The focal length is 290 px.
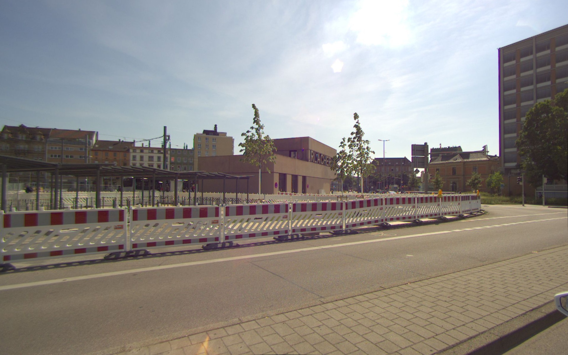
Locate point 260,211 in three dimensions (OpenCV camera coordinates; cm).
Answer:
(-73, 87, 833)

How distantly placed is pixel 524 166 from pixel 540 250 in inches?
2021

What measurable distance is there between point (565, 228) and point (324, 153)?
108 feet

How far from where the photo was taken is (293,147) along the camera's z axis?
36.1 metres

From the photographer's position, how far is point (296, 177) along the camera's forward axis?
3245cm

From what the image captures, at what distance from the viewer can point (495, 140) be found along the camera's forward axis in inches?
3046

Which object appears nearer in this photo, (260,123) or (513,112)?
(260,123)

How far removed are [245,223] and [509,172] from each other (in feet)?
299

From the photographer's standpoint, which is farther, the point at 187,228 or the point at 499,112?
the point at 499,112

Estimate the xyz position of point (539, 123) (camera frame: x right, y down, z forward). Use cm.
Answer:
(4087, -870, 4702)

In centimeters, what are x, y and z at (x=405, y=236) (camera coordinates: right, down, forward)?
(350, 162, 855)

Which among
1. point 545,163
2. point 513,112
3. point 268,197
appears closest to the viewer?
point 268,197

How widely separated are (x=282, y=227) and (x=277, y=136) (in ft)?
95.5

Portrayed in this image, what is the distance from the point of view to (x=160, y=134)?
2762 centimetres

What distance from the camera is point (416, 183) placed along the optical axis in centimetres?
7575

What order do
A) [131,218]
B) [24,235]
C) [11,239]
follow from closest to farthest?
1. [131,218]
2. [11,239]
3. [24,235]

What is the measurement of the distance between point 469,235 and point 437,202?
17.6 feet

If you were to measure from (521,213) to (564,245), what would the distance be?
38.1ft

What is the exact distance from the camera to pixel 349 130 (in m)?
17.6

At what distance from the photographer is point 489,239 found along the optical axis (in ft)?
26.0

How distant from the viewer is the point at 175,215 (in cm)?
711

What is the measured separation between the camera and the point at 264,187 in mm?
27344

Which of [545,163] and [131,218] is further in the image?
[545,163]
